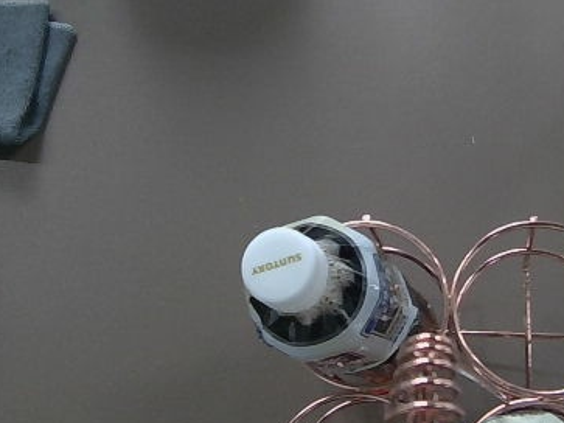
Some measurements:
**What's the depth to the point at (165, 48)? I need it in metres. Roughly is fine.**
0.57 metres

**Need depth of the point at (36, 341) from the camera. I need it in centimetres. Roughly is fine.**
50 centimetres

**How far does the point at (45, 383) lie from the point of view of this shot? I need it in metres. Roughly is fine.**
0.49 metres

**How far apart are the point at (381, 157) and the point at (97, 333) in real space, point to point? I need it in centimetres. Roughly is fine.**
23 centimetres

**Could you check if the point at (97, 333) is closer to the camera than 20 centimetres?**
nope

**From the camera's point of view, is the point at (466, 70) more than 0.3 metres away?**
yep

